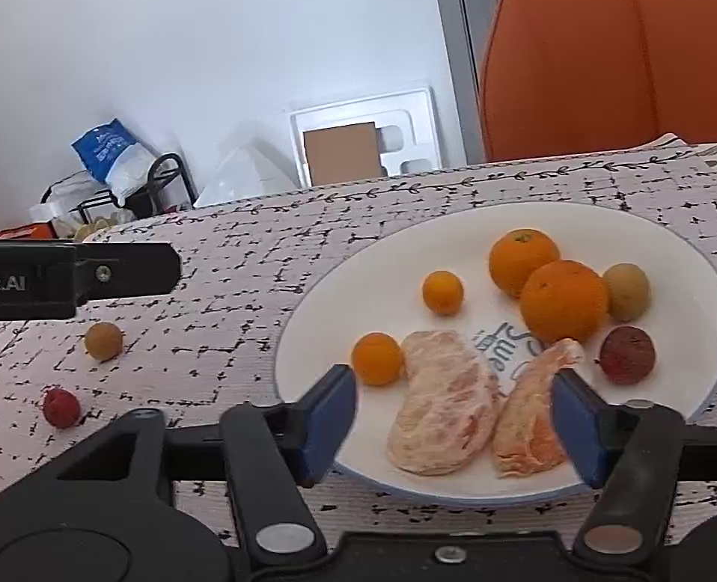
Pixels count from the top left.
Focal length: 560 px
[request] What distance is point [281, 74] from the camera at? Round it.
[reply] Point [281, 74] sits about 170 centimeters away.
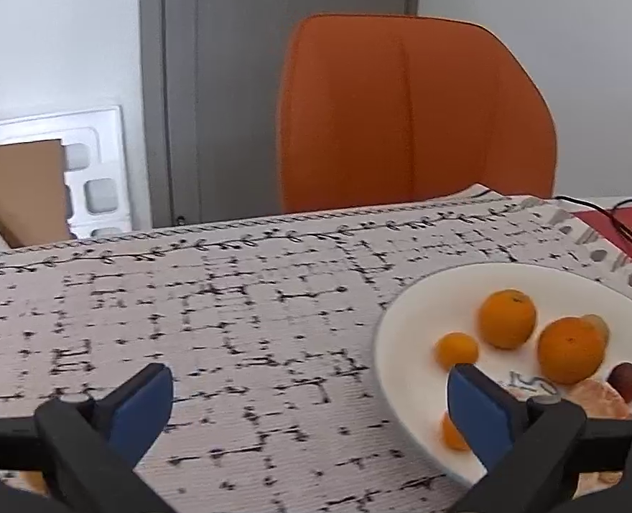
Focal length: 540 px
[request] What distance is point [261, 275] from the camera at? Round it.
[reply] Point [261, 275] sits about 39 centimeters away.
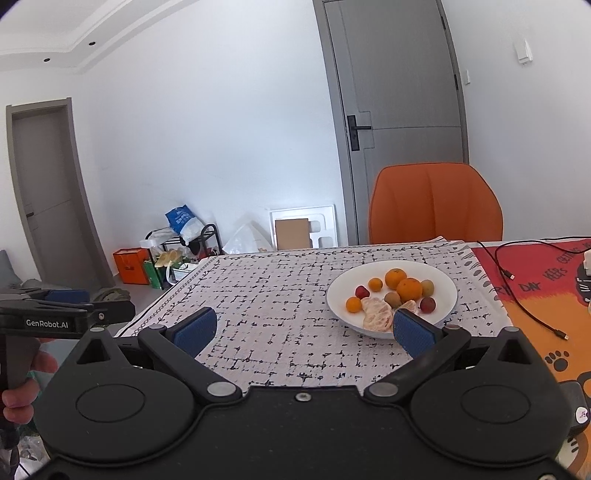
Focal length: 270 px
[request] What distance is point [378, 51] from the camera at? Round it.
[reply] Point [378, 51] sits about 142 centimeters away.
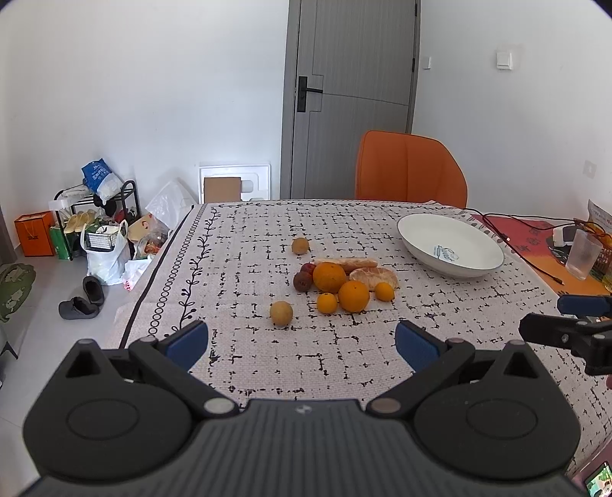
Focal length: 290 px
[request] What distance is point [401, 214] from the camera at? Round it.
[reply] Point [401, 214] sits about 62 centimeters away.
